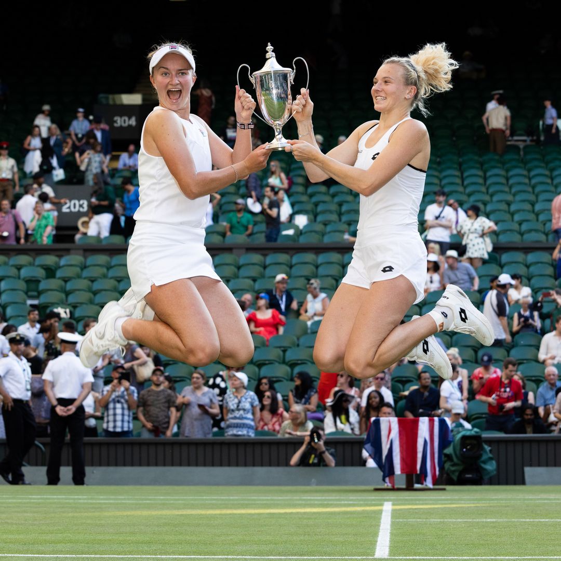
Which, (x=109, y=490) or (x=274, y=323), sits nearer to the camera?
(x=109, y=490)

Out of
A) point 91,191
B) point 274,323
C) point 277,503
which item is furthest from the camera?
point 91,191

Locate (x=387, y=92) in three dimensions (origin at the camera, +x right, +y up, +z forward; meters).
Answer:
(0.63, 1.11, 6.37)

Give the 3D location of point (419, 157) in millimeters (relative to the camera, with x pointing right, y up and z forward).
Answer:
(813, 719, 6324)

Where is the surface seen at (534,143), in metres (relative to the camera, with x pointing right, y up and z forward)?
(5.20, 2.80, 22.16)

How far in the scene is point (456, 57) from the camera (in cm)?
2586

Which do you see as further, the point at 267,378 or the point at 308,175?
the point at 267,378

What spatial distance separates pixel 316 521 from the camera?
7.77 meters

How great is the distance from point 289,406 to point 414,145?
8.19m

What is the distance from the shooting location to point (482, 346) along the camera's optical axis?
15.5 m

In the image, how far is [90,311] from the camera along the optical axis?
15.9 m

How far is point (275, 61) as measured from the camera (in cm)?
628

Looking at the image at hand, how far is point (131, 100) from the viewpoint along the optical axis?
75.6 feet

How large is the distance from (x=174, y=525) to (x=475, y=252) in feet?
33.5

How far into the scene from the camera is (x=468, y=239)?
54.6ft

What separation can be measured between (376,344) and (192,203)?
135 cm

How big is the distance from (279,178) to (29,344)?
5.83 m

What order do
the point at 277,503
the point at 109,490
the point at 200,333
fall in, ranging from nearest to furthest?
1. the point at 200,333
2. the point at 277,503
3. the point at 109,490

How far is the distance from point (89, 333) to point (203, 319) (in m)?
0.97

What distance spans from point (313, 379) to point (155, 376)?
2.19 meters

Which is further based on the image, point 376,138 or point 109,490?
point 109,490

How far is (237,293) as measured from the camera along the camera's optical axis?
1611 centimetres

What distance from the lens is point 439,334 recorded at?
15266 mm
